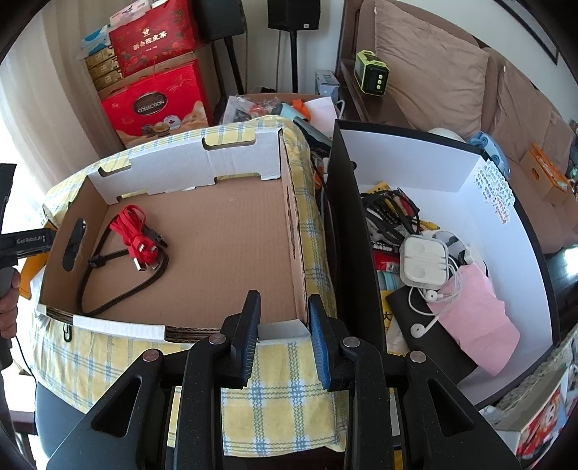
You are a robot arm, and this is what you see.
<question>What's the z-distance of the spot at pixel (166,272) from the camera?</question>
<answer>18.7 centimeters</answer>
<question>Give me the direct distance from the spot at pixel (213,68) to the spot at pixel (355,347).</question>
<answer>96.1 centimeters</answer>
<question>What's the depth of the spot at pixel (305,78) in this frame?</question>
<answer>83.3 centimeters</answer>
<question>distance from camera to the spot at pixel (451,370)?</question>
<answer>16.1 centimeters</answer>
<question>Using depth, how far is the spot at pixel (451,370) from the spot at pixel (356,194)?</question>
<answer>22.1 centimeters</answer>
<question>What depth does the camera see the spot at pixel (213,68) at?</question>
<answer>64.7 centimeters</answer>
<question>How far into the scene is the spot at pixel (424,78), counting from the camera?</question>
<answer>48.5 centimeters</answer>
